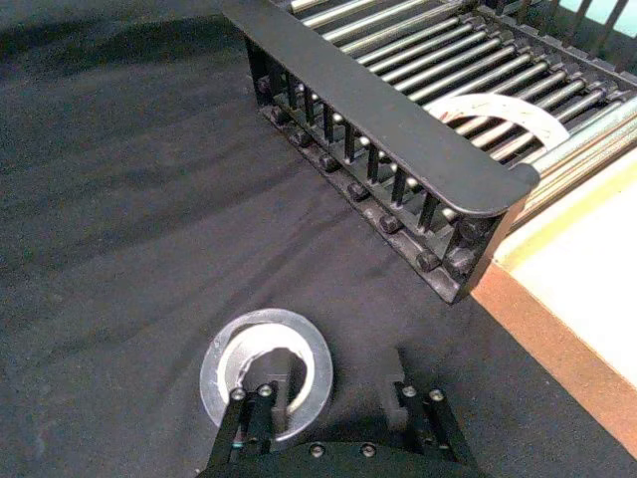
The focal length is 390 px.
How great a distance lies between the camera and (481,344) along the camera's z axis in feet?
0.647

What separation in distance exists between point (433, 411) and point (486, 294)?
0.244 feet

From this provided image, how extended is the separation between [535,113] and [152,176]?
268 mm

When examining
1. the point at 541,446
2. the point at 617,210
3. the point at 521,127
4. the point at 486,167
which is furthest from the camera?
the point at 521,127

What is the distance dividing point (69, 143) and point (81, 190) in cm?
5.9

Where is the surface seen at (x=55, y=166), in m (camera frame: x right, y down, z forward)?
(-0.200, -0.059, 0.293)

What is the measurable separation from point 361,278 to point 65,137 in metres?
0.267

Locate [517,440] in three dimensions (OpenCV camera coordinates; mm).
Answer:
(87, 87, 172)

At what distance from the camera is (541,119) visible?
0.257 meters

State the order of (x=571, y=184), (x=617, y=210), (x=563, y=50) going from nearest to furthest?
1. (x=571, y=184)
2. (x=617, y=210)
3. (x=563, y=50)

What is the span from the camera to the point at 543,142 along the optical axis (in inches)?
10.00

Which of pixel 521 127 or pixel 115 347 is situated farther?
pixel 521 127

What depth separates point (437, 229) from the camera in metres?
0.225

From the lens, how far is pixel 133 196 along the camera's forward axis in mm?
270

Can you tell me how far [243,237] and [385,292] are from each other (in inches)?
3.68

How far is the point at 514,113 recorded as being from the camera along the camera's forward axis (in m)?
0.268

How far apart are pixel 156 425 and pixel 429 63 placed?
1.057 ft

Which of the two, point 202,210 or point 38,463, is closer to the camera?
point 38,463

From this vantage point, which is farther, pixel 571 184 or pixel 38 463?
pixel 571 184

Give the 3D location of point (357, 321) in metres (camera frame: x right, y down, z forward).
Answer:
(0.020, 0.041, 0.208)

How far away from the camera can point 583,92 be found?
298 millimetres

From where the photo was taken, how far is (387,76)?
311 mm

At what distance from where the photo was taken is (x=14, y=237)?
0.255 m
